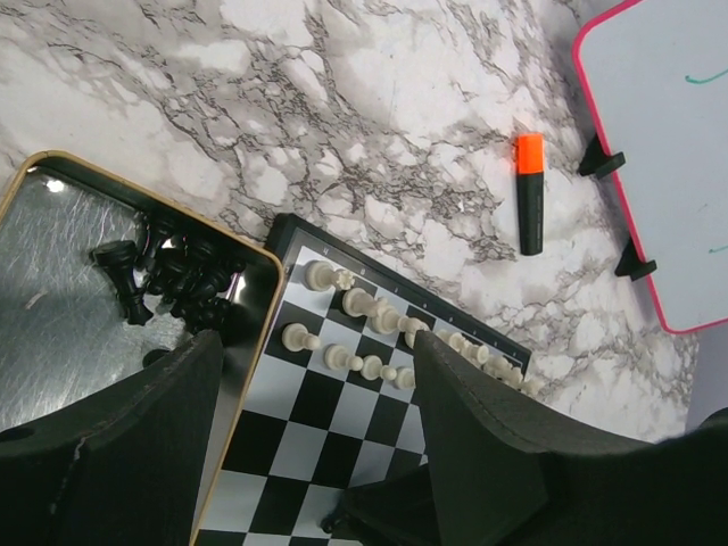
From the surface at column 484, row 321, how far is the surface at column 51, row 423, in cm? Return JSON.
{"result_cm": 37.9}

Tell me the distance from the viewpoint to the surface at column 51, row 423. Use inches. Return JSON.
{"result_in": 3.0}

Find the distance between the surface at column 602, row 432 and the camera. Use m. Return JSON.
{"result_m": 0.078}

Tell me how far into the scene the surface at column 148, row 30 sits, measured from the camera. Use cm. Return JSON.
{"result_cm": 23.2}

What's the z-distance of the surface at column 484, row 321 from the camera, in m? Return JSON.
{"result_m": 0.424}

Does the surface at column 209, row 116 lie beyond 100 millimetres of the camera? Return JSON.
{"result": true}

